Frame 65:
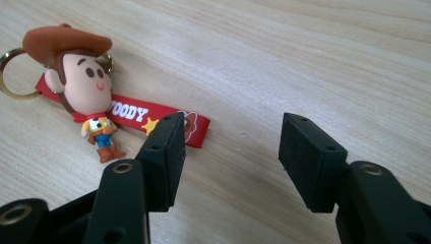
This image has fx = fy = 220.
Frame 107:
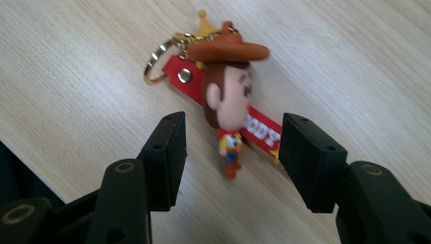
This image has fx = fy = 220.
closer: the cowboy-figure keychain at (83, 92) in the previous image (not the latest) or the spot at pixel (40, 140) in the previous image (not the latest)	the cowboy-figure keychain at (83, 92) in the previous image (not the latest)
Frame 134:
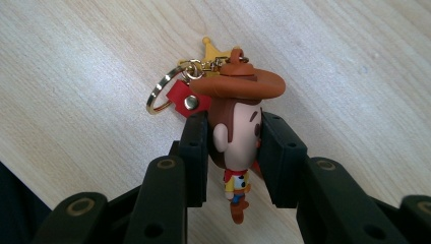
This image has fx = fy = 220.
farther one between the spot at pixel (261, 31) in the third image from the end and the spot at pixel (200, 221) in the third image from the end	the spot at pixel (261, 31) in the third image from the end
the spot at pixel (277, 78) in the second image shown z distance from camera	5 in
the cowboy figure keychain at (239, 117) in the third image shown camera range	3 in
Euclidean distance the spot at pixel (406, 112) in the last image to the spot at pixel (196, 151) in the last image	5 in
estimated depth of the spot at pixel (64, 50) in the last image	5 in
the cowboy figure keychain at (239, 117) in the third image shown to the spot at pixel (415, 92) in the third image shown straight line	4 in
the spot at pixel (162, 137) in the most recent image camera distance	5 in
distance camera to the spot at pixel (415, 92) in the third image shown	5 in
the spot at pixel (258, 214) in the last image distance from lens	5 in
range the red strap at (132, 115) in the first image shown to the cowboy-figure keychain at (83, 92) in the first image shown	1 in
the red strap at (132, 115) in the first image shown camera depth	5 in
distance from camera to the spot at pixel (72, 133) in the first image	5 in
